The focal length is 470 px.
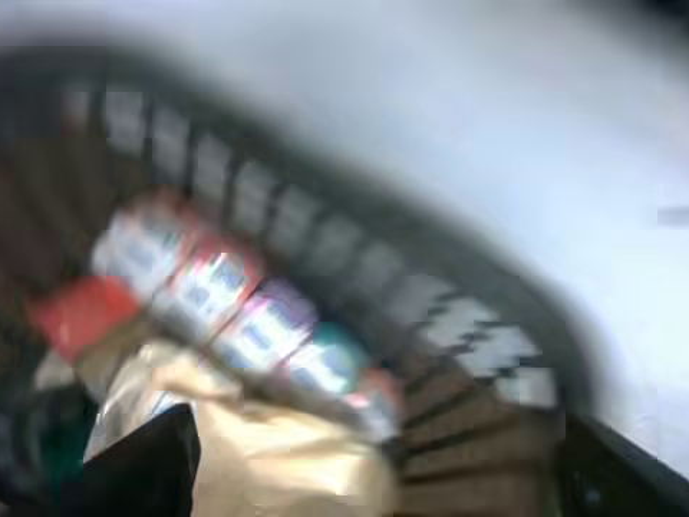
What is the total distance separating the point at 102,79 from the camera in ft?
1.09

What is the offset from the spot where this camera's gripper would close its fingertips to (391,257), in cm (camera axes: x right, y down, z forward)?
(2.7, -3.5, 23.9)

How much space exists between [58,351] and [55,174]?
0.13 metres

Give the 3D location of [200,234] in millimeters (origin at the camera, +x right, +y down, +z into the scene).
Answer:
(-107, -18, 358)

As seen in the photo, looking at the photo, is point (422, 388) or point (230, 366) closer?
point (230, 366)

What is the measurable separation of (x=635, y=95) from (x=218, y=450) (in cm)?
34.9

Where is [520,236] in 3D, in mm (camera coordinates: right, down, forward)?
(146, -18, 376)

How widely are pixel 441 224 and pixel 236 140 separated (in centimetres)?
15.2

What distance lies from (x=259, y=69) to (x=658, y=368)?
17.36 inches

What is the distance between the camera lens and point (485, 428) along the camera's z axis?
1.145 feet

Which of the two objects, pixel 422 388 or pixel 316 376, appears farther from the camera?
pixel 422 388

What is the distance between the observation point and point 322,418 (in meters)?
0.34

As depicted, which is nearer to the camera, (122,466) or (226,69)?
(122,466)

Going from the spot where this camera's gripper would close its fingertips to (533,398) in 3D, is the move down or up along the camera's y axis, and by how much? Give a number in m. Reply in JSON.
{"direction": "down", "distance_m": 0.062}

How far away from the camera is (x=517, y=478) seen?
0.28m

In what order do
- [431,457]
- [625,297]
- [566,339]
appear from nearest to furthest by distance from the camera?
[566,339] < [625,297] < [431,457]

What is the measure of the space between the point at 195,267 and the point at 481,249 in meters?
0.20

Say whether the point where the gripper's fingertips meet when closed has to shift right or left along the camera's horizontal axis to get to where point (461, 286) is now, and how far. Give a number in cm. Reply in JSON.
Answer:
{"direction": "right", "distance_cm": 7.5}

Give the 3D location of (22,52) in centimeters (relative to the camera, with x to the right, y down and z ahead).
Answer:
(-20.2, -13.0, 30.5)

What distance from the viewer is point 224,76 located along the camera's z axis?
1.453ft

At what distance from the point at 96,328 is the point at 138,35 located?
0.965 ft

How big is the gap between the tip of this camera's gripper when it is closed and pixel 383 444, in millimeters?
287

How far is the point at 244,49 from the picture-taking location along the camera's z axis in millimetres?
407

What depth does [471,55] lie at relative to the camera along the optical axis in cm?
30.0

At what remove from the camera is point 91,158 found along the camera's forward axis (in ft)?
1.24

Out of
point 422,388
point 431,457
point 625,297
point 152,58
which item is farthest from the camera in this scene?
point 422,388

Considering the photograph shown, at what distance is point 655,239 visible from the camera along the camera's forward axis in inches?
12.29
